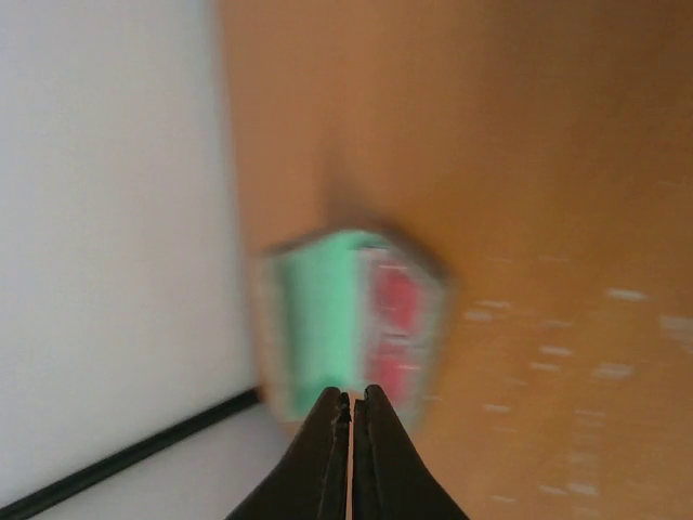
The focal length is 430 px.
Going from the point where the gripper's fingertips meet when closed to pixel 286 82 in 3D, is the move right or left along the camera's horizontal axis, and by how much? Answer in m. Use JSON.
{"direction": "left", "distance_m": 0.046}

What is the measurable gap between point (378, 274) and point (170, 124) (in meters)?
0.35

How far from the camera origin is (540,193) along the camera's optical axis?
0.17 metres

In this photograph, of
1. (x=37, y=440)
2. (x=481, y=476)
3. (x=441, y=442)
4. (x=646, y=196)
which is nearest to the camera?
(x=646, y=196)

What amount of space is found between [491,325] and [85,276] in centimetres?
51.5

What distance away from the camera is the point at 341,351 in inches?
12.76

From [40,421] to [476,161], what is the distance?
74.3cm

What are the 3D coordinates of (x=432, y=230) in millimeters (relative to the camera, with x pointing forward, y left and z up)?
(227, -46, 15)

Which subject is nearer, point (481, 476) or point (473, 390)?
point (473, 390)

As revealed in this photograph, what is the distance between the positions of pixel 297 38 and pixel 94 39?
0.24 metres

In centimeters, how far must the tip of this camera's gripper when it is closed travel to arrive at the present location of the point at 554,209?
11.5

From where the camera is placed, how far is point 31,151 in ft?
1.38

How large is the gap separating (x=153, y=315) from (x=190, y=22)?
1.331ft

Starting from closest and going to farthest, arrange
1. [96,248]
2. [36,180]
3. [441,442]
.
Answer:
1. [441,442]
2. [36,180]
3. [96,248]

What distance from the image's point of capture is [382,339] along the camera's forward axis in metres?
0.30

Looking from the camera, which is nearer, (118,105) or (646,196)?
(646,196)

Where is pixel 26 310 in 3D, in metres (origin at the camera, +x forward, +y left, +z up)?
(0.515, 0.393, -0.064)

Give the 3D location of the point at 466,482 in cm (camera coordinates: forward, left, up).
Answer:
(28.2, -8.1, -15.1)

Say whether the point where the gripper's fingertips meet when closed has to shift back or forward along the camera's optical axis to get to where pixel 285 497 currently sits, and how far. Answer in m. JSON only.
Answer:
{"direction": "back", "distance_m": 0.042}

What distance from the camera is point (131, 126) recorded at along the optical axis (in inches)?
18.04

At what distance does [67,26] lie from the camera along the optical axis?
379 mm

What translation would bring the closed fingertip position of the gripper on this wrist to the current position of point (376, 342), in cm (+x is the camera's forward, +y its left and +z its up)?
(20.8, -2.0, -2.8)

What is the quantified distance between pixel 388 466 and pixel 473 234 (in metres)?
0.16

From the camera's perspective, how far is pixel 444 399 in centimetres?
27.2

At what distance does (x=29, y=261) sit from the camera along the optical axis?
0.48m

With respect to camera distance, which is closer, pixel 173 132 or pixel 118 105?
pixel 118 105

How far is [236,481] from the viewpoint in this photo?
798 mm
